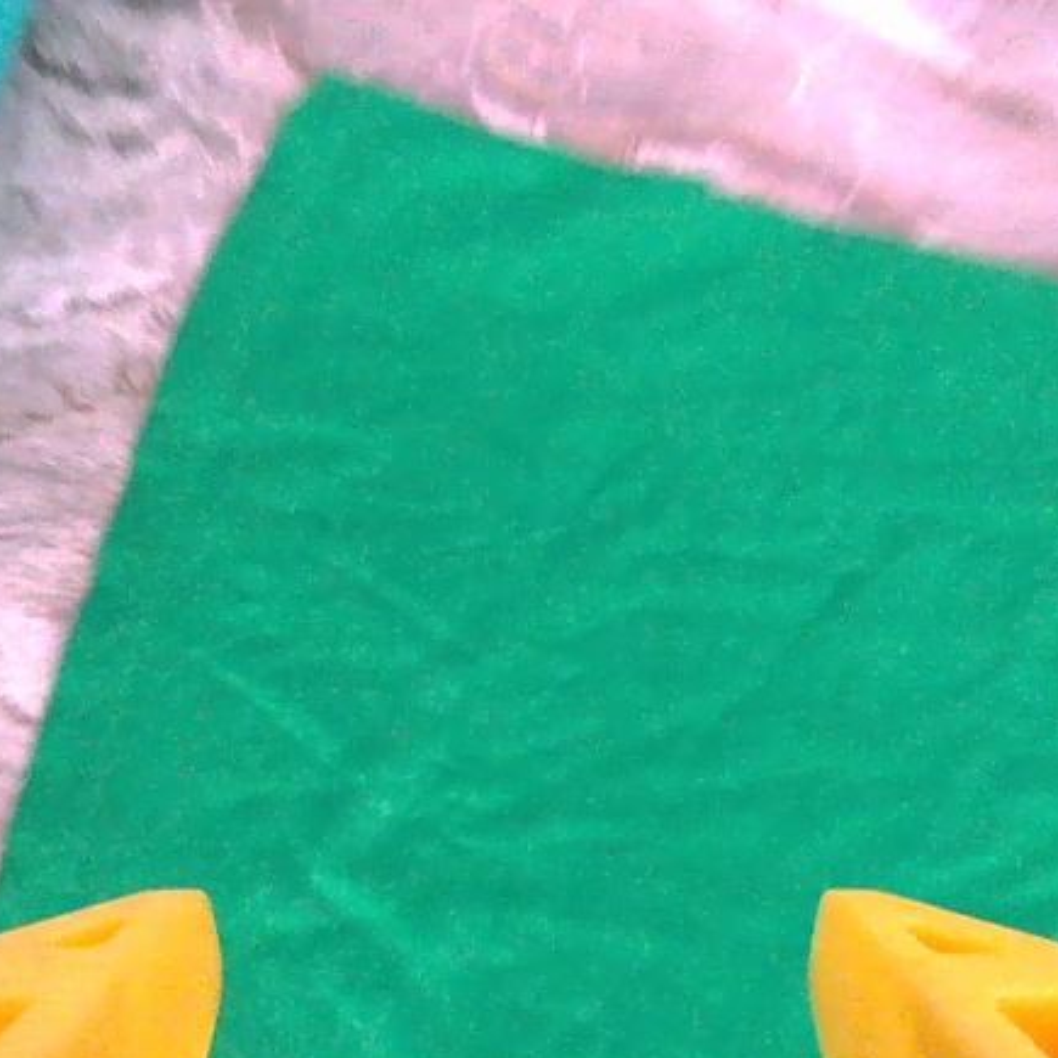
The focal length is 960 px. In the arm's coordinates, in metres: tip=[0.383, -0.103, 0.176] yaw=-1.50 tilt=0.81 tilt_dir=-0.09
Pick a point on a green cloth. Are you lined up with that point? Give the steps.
Green cloth: pixel (621, 560)
Where the gripper would land if lowered straight down: (410, 939)
Error right in the picture ≈ 0.058 m
Error up in the picture ≈ 0.103 m
Picture right, in the arm's axes = (cos(yaw), sin(yaw)) = (cos(-1.50), sin(-1.50)) = (0.071, -0.997)
Picture up, in the arm's axes = (-sin(yaw), cos(yaw)) = (0.997, 0.071)
Move = error right × picture right + error up × picture up = 0.058 × (0.071, -0.997) + 0.103 × (0.997, 0.071) = (0.107, -0.051) m
Target = tip + move = (0.383, -0.103) + (0.107, -0.051) = (0.490, -0.154) m
Distance to move = √(0.107² + (-0.051)²) = 0.119 m
Lined up (within 0.02 m)? 0.119 ≥ 0.02, so no
